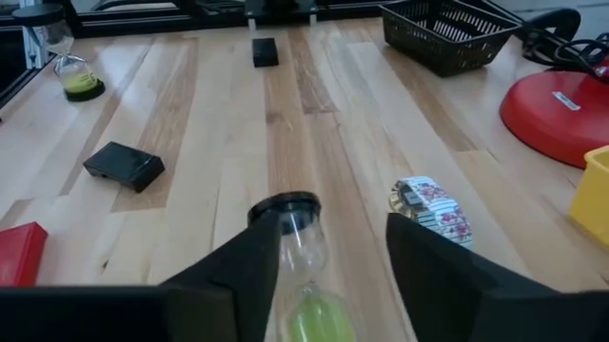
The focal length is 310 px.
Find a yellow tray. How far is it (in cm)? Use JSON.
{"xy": [588, 209], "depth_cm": 22.3}
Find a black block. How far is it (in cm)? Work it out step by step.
Position in the image: (263, 46)
Endpoints: (252, 53), (276, 51)
Size in pixels = √((276 − 252)² + (53 − 51)²) = 24 px
Actual size ≈ 3.3 cm
Distance from the camera = focal length × actual size / size in pixels = 310 × 3.3 / 24 = 42.6 cm
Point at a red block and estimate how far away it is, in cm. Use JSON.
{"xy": [22, 238], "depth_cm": 22.1}
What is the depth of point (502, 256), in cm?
22.0
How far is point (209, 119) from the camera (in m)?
0.348
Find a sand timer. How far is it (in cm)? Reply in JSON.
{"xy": [41, 18], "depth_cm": 32.4}
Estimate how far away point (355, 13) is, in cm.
55.8
